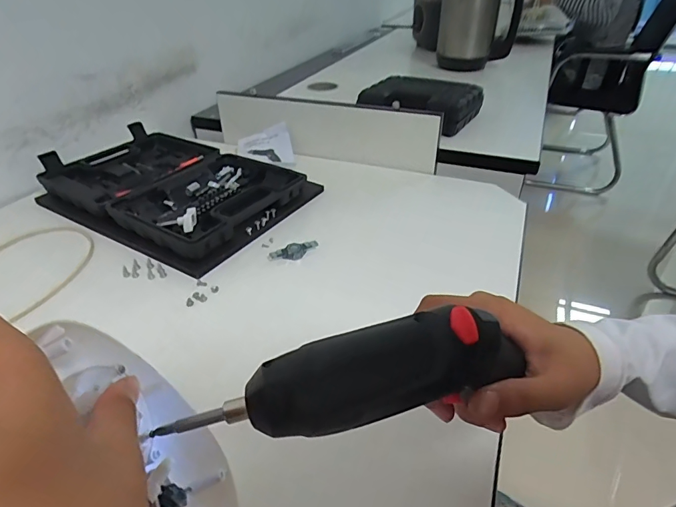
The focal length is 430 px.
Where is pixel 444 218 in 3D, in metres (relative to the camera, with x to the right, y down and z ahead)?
(0.173, -0.057, 0.700)

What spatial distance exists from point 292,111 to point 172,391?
559mm

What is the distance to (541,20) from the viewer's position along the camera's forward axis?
1.40 metres

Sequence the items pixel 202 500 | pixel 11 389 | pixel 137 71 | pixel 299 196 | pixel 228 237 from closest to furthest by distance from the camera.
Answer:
pixel 11 389, pixel 202 500, pixel 228 237, pixel 299 196, pixel 137 71

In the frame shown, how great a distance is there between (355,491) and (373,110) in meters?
0.53

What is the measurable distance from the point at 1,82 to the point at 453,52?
1219 mm

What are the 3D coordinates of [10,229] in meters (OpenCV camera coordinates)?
(-0.442, -0.033, 0.581)

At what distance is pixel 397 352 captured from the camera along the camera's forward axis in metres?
0.19

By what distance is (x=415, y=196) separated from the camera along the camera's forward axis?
69.9 centimetres

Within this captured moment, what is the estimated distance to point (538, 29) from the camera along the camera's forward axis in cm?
144.2

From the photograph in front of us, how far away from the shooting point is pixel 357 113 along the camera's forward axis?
67.5 centimetres

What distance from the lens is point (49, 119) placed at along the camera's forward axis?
2.139 feet

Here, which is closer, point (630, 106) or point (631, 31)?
point (631, 31)

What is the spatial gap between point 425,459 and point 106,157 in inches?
25.09

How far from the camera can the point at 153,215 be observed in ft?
1.78

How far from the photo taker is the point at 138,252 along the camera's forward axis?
0.51 meters

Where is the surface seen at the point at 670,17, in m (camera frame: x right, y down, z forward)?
(1.335, -0.949, 1.728)

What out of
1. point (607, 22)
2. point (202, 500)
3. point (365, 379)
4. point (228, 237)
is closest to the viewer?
point (365, 379)

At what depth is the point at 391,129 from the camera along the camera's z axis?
0.66 m

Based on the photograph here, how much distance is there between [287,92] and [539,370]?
3.282 feet

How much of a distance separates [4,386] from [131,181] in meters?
0.58

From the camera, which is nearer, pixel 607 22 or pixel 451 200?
pixel 451 200

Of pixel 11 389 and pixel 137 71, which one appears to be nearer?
pixel 11 389
